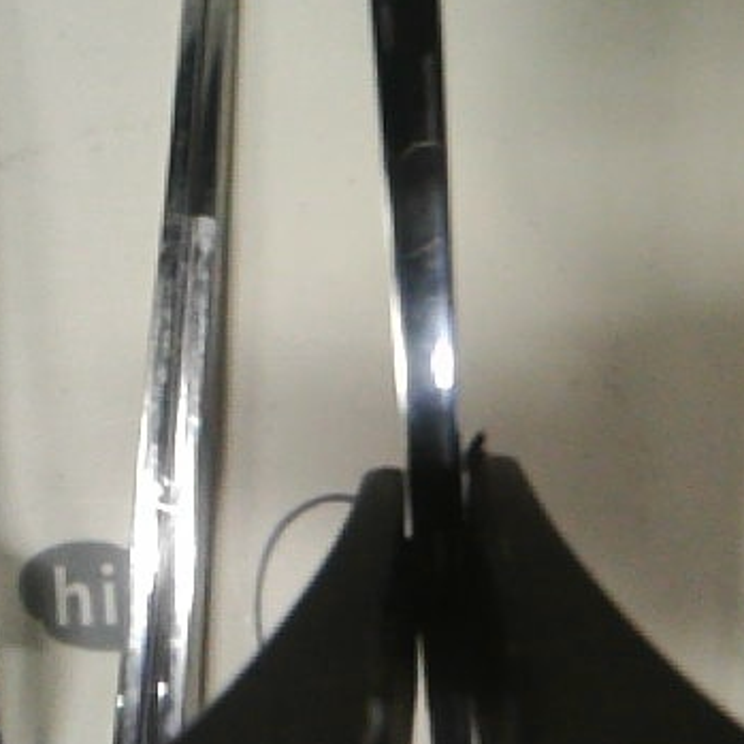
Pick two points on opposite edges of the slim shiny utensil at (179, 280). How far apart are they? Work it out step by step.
True size ≈ 1.1 cm
Edge pixels: (156, 278), (222, 284)
Size in pixels = sqrt((222 - 156)^2 + (284 - 278)^2) = 66 px
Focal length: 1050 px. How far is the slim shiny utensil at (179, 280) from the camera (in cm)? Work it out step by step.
Depth = focal length * true size / size in pixels = 1050 * 1.1 / 66 = 17.5 cm
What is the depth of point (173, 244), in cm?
17.9
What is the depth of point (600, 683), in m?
0.072
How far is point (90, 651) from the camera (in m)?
0.182
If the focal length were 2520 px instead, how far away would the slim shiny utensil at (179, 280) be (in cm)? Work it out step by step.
Depth = focal length * true size / size in pixels = 2520 * 1.1 / 66 = 42.0 cm
